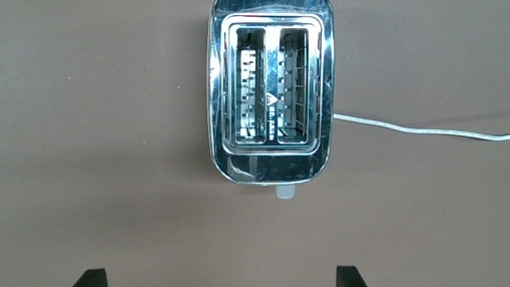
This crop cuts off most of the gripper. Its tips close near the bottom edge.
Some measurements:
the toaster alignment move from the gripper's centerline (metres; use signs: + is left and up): [-0.044, +0.087]
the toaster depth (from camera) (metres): 0.477
